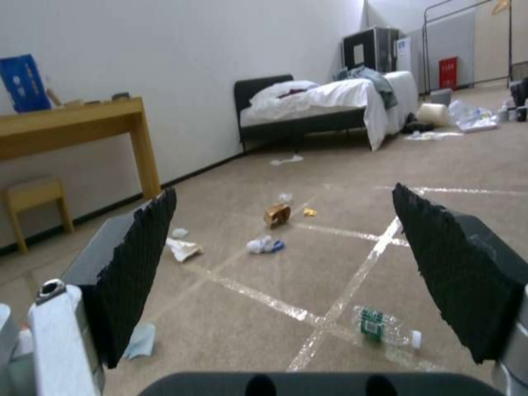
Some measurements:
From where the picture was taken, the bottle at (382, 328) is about 73.8 centimetres away.
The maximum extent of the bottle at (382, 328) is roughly 19.8 centimetres.
